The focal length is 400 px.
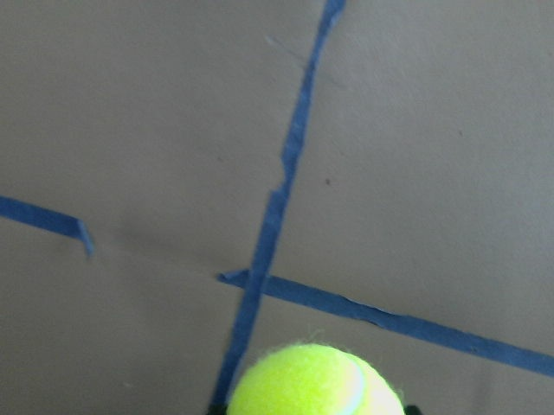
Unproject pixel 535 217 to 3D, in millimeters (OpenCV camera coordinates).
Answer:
(133, 6, 206)

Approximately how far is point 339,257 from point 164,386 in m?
0.11

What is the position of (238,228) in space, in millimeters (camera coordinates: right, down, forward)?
(-20, 11, 200)

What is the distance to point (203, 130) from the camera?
20.2cm

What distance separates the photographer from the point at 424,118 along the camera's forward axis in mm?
207

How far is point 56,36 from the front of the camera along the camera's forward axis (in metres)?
0.20

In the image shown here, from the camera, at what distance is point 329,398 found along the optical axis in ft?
0.47

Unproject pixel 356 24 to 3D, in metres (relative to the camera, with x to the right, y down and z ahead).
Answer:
(0.041, -0.095, 0.209)

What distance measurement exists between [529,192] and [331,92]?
0.376 feet

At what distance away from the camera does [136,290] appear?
0.20 m

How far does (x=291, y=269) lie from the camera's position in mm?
199

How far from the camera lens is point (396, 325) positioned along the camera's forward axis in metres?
0.20

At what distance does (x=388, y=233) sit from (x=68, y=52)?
186 millimetres

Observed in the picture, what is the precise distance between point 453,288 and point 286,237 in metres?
0.09

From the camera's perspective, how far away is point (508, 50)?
0.694 feet

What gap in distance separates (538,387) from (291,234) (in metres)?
0.15

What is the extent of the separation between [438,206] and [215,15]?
15.1 centimetres

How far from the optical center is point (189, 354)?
0.20 metres
